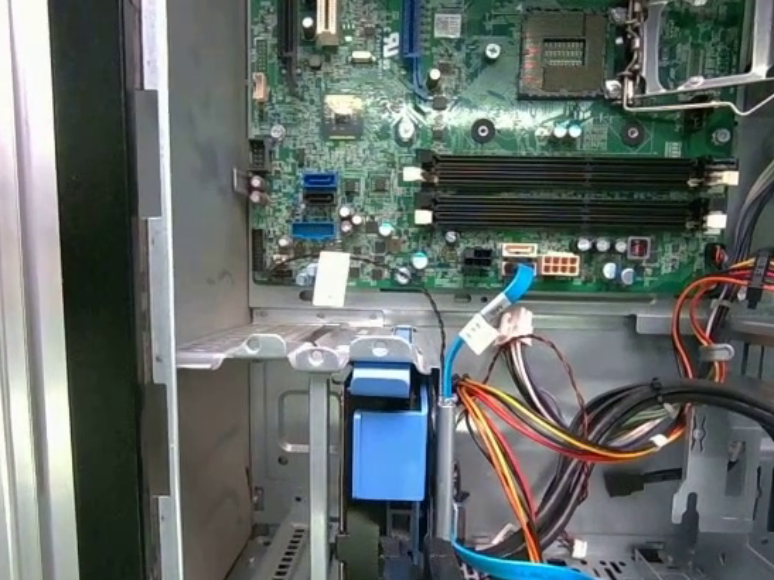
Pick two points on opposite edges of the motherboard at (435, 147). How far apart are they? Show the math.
Actual size ≈ 24.1 cm
Opposite edges: (251, 147), (732, 147)
Apparent size = 732 - 251 = 481 px
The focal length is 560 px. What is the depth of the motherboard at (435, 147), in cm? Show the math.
Depth = focal length · actual size / apparent size = 560 · 24.1 / 481 = 28.1 cm
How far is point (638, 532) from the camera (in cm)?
32.0
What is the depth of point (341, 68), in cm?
28.2
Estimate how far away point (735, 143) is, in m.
0.282
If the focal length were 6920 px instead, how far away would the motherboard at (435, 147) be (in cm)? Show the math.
Depth = focal length · actual size / apparent size = 6920 · 24.1 / 481 = 346.7 cm
